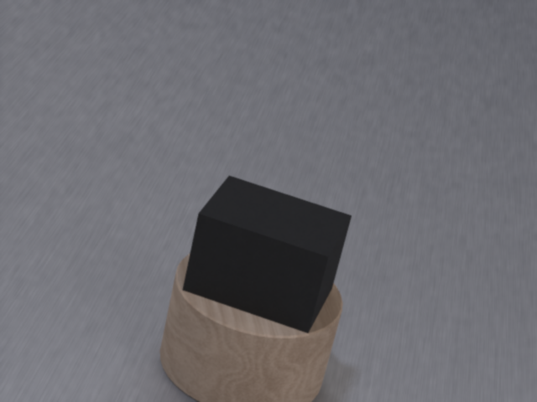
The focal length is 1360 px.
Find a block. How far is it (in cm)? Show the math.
Position in the image: (266, 253)
Opposite edges: (194, 230), (335, 276)
Size in the image = √((335 - 194)² + (276 - 230)²) = 148 px
Real size ≈ 4.6 cm
Distance = focal length · real size / size in the image = 1360 · 4.6 / 148 = 42.3 cm
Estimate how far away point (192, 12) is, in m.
0.681
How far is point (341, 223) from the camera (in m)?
0.398
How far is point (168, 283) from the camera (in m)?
0.455
